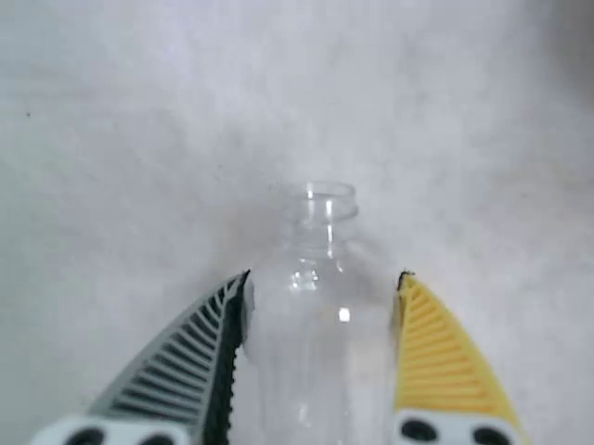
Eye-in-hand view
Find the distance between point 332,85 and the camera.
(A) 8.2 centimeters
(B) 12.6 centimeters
B
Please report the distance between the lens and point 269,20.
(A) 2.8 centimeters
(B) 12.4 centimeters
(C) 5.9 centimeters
B
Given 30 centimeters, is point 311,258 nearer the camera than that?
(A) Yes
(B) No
A
